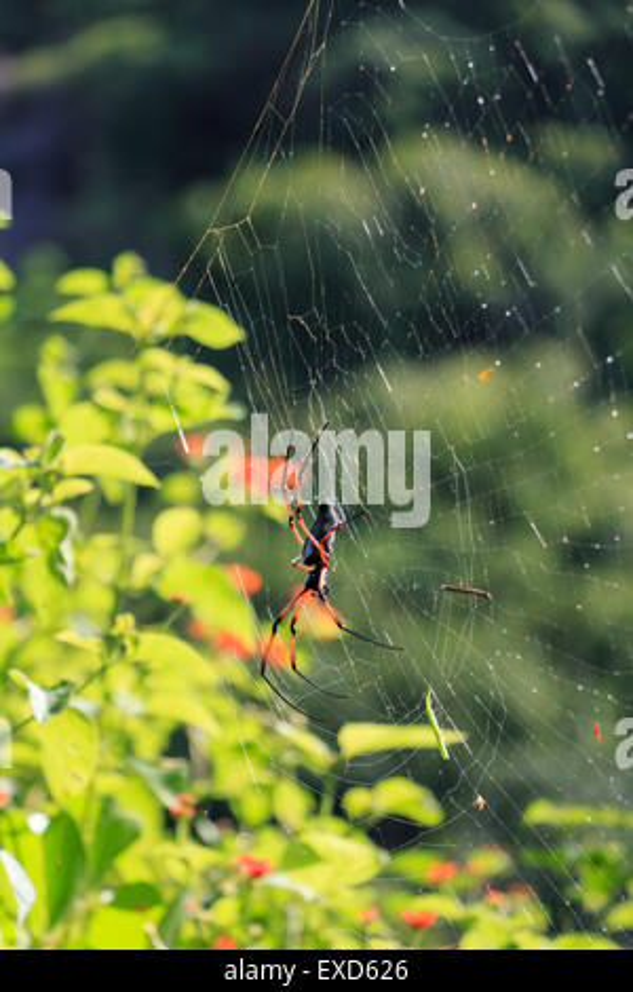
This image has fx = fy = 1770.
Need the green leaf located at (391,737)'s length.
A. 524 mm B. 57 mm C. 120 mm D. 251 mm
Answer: B.
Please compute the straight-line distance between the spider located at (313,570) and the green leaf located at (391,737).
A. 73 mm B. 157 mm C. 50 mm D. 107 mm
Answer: D.
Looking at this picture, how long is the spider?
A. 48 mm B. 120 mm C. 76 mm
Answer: B.
